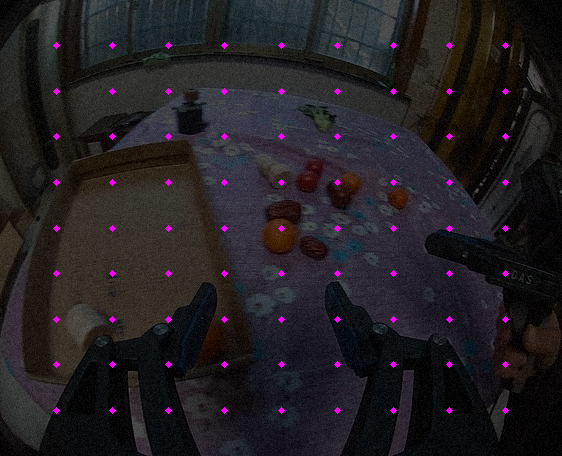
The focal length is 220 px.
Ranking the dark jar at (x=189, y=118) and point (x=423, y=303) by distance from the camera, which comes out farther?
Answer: the dark jar at (x=189, y=118)
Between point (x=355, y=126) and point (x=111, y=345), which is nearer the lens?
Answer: point (x=111, y=345)
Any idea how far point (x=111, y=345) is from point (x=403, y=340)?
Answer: approximately 4.4 inches
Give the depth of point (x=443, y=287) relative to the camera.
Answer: approximately 8.7 inches
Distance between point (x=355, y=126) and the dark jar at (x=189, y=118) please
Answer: approximately 18.3 inches
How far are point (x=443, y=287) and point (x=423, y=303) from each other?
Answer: approximately 2.3 inches
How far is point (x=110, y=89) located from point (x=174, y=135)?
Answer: approximately 57.2 inches
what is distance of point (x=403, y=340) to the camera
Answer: approximately 2.5 inches
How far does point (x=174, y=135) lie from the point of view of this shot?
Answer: approximately 14.5 inches
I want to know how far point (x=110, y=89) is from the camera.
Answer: approximately 39.5 inches
